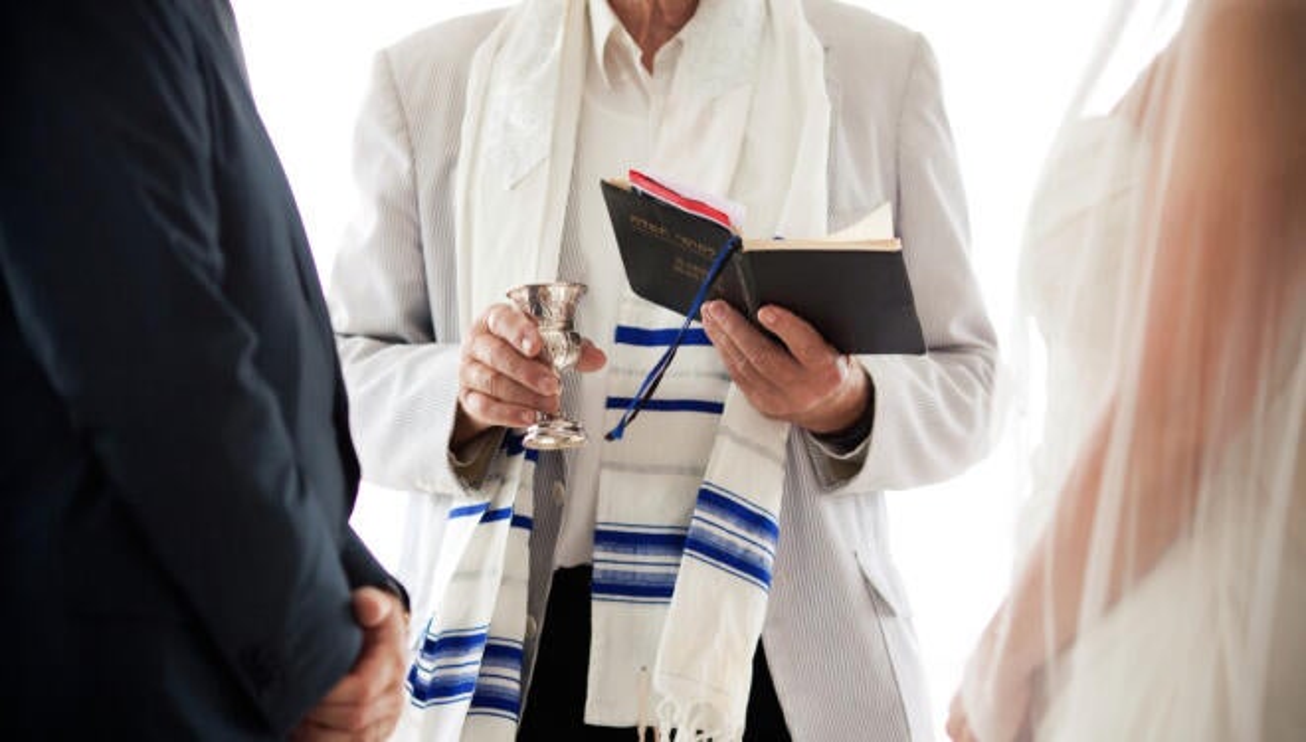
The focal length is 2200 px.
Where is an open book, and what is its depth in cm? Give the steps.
Pixel: (768, 266)
Edge pixels: (614, 222), (915, 309)
Size in pixels = sqrt((915 - 614)**2 + (309 - 222)**2) = 313 px
Real size ~ 24.2 cm
Depth = focal length * real size / size in pixels = 2200 * 24.2 / 313 = 170.1 cm
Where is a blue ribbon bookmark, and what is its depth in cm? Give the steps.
Pixel: (673, 345)
Edge pixels: (614, 440), (737, 236)
Size in pixels = sqrt((737 - 614)**2 + (440 - 236)**2) = 238 px
Real size ~ 19.7 cm
Depth = focal length * real size / size in pixels = 2200 * 19.7 / 238 = 182.1 cm
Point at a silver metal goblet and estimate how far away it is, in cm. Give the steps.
Pixel: (555, 353)
Edge pixels: (551, 283), (557, 448)
Size in pixels = sqrt((557 - 551)**2 + (448 - 283)**2) = 165 px
Real size ~ 13.0 cm
Depth = focal length * real size / size in pixels = 2200 * 13.0 / 165 = 173.3 cm
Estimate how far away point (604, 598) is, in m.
1.797
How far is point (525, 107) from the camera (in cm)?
193.5
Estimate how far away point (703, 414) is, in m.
1.863
